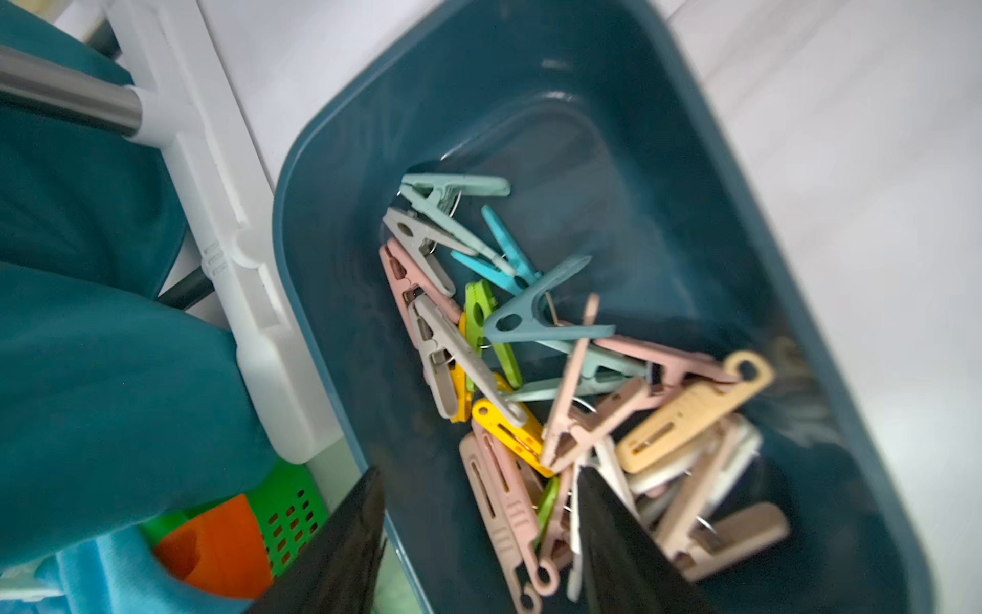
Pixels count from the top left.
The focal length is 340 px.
1. Going by the image alone, is the pin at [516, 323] on the right or the left of the pink clothespin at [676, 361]?
left
2. Would a 2 in forward shift leave the gripper's fingertips short of the pin? (Y/N)
Y
3. With a forward move of 1 in, do the fingertips end up short of where they'd be level with the pink clothespin? (Y/N)
Y
